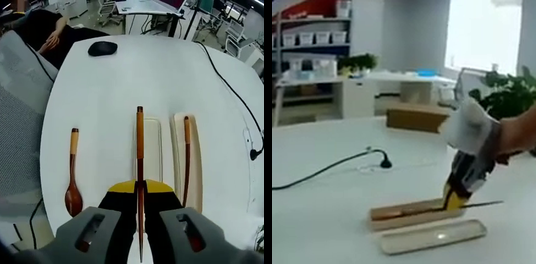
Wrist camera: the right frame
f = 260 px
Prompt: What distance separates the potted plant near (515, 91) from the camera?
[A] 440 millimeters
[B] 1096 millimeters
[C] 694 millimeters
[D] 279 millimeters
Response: B

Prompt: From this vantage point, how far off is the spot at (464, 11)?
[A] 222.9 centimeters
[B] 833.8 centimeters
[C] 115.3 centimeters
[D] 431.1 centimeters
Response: D

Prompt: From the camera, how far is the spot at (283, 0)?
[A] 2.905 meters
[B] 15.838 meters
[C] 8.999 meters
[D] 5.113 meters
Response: D

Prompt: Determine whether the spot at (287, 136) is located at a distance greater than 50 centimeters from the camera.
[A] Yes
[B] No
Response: A

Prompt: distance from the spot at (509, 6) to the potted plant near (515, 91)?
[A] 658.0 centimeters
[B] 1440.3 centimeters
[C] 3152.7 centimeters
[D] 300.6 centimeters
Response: D

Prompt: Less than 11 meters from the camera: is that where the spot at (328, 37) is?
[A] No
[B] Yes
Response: B

